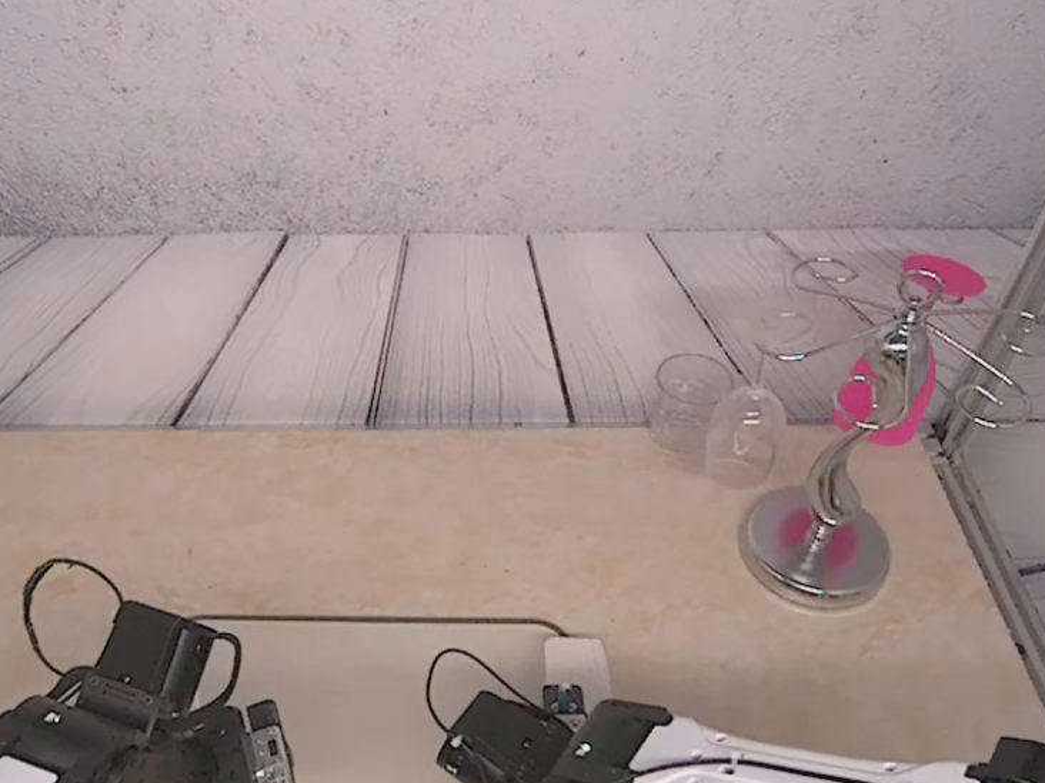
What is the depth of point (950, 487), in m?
1.21
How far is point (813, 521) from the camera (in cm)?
107.9
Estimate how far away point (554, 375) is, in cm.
121.8
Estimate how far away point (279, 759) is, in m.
0.76
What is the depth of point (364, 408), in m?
1.25
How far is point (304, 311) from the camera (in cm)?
114.6
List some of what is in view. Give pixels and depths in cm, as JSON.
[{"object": "clear drinking glass", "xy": [683, 384], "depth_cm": 121.9}, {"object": "chrome pink glass holder stand", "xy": [800, 548], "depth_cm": 111.8}, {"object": "clear wine glass", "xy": [745, 428], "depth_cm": 103.2}]
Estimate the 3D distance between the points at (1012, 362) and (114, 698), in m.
1.02
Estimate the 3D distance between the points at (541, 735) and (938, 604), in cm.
59.7
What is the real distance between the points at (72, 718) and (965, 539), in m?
0.96
